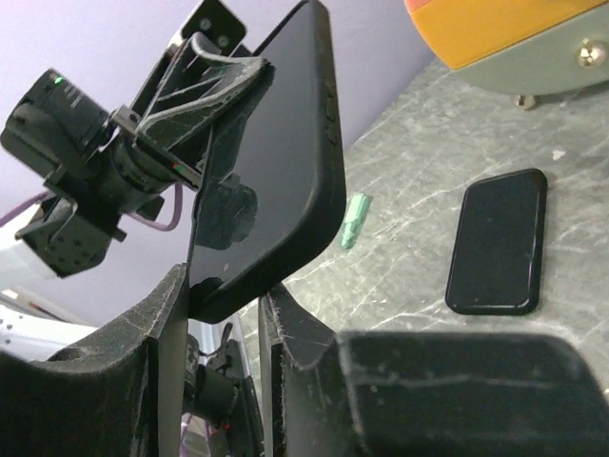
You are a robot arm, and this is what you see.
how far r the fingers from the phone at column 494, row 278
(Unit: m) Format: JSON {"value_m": 0.313}
